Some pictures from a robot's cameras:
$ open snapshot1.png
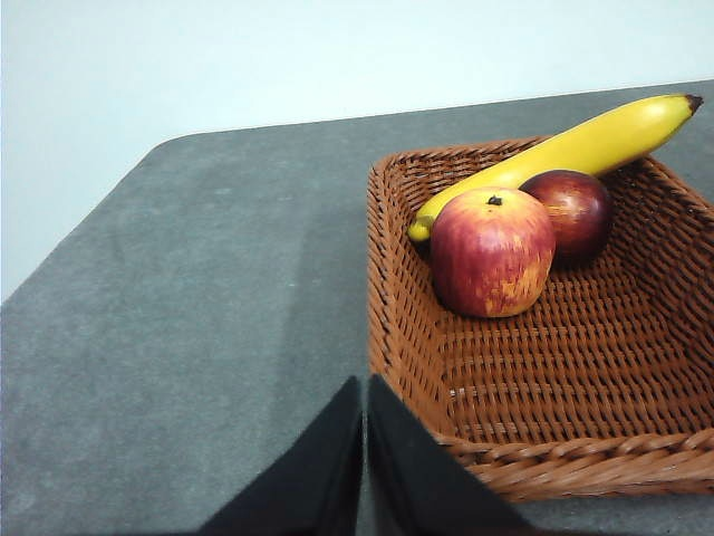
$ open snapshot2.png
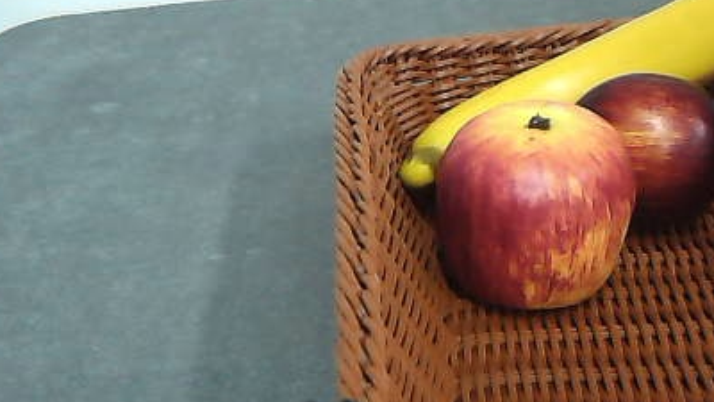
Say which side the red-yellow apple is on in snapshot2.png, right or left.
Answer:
right
